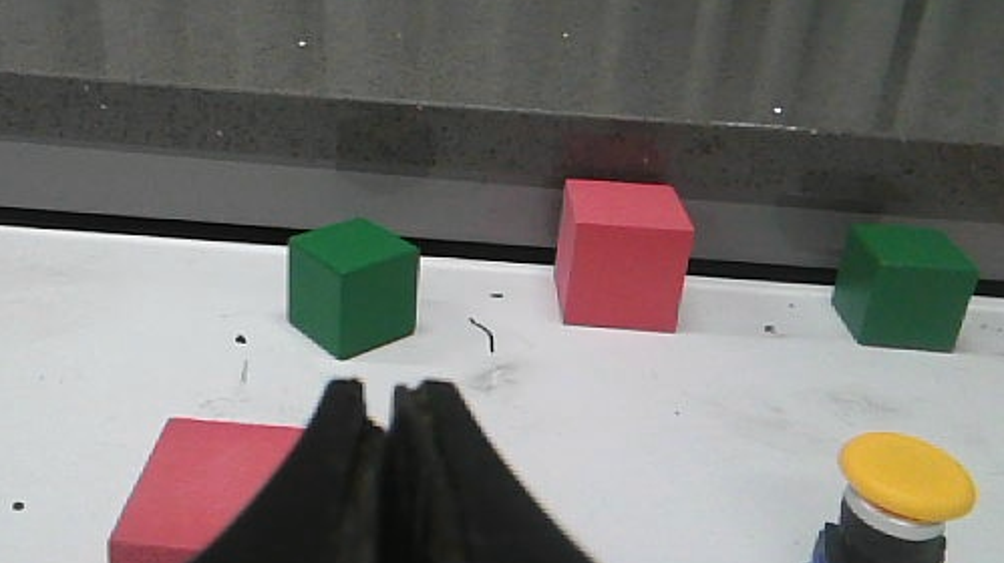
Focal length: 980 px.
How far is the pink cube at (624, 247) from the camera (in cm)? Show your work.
Physical span ≈ 7.9 cm
Endpoints: (617, 325), (630, 183)
Span in pixels = sqrt((630 - 617)^2 + (325 - 183)^2) = 143 px
Depth = focal length * physical span / span in pixels = 980 * 7.9 / 143 = 54.1 cm
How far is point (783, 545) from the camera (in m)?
0.38
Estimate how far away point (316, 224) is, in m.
0.59
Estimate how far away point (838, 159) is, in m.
0.55
